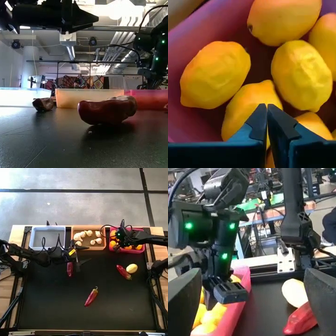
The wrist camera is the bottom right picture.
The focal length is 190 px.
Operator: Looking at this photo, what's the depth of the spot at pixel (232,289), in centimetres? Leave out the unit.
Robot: 31.7
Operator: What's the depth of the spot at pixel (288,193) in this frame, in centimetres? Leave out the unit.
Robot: 48.9
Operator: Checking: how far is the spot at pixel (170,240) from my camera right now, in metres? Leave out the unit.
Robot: 0.288
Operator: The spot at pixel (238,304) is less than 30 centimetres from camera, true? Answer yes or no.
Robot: no
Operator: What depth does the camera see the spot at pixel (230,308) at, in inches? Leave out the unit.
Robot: 15.9
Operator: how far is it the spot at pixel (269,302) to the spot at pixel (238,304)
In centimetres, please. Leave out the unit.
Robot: 8.3
